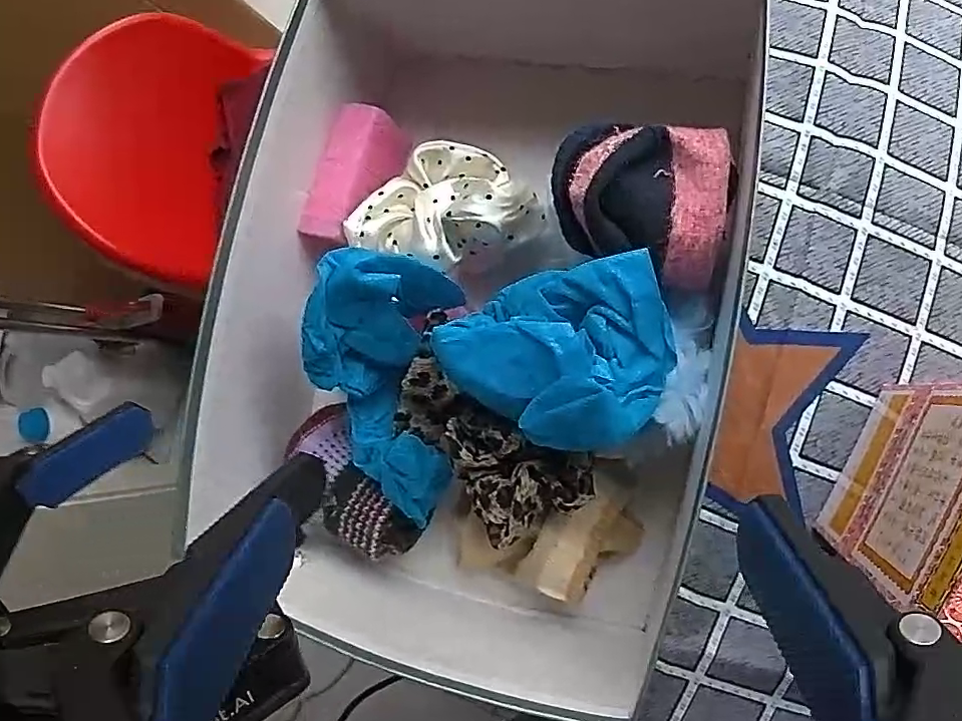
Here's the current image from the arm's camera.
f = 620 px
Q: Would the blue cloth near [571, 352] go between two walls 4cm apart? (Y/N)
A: N.
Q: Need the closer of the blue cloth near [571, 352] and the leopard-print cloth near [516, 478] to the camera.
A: It looks like the blue cloth is nearer.
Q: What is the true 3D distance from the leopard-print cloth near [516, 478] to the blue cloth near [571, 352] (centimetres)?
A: About 5.9cm, straight-line.
